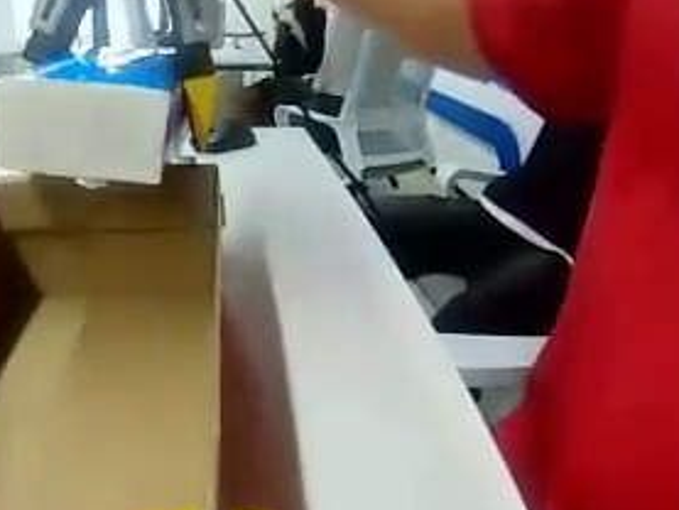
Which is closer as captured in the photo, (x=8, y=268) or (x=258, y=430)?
(x=258, y=430)

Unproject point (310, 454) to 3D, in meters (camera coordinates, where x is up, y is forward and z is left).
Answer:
(-0.094, 0.233, 0.011)

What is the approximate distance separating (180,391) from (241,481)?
57mm

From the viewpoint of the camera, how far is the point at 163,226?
0.317 metres

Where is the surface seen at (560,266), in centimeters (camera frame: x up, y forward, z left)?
(-1.2, 81.7, -37.8)

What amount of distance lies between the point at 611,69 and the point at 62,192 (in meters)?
0.393

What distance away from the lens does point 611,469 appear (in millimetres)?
205

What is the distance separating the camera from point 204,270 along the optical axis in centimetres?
33.4

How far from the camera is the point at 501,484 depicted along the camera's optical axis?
22.6 centimetres

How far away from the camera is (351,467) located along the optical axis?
8.99 inches

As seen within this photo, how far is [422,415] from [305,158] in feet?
1.539

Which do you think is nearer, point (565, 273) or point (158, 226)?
point (158, 226)

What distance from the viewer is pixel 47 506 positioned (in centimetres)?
16.6

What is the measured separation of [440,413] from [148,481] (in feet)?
0.515

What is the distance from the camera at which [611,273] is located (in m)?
0.260

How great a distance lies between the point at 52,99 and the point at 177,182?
0.328 feet

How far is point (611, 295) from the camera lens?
0.255 metres

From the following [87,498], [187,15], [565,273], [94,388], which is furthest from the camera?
[565,273]

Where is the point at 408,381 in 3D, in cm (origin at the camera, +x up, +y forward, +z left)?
(-7.1, 29.1, -4.2)

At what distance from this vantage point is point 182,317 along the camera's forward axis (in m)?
0.308

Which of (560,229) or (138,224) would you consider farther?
(560,229)

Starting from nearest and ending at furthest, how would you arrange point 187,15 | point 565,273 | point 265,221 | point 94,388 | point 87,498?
point 87,498 < point 94,388 < point 187,15 < point 265,221 < point 565,273

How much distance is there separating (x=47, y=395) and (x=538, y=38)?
1.328 ft
